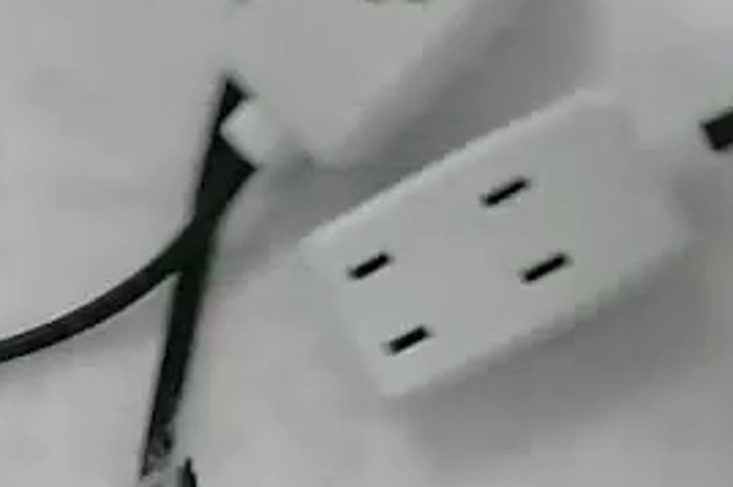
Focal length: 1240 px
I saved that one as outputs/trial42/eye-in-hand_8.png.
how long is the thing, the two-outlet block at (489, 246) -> 4.7 centimetres
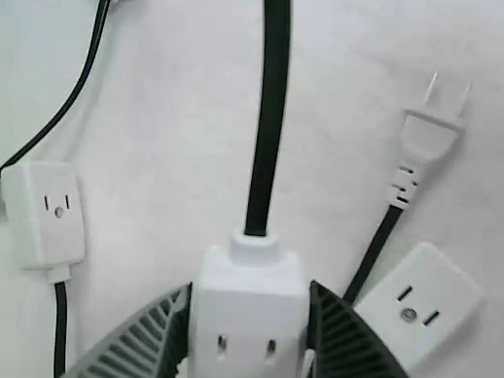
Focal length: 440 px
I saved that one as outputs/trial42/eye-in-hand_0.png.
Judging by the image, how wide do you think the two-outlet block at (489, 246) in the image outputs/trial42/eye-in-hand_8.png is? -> 2.7 centimetres
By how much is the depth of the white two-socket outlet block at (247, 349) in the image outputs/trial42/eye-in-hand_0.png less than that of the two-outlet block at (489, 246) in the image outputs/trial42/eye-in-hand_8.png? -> 5.8 centimetres
